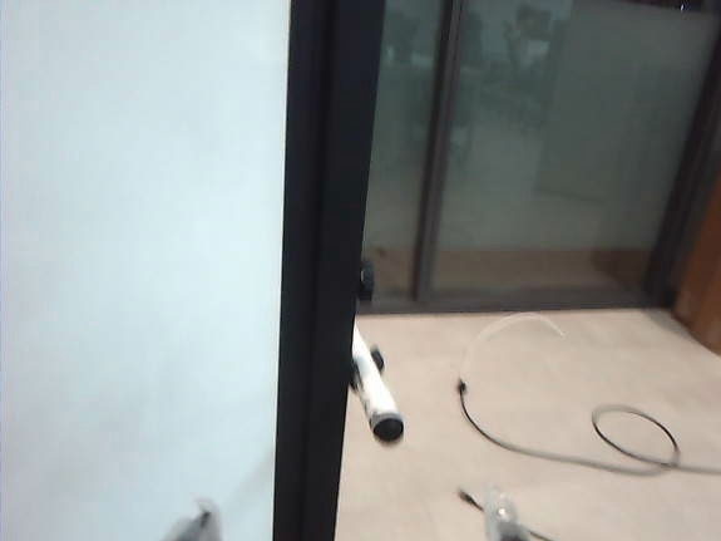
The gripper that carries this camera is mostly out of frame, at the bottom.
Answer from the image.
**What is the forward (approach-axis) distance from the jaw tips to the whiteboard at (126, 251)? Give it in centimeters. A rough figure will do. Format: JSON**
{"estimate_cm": 17}

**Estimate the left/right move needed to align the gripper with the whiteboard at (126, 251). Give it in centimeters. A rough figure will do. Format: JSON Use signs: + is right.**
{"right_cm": -12}

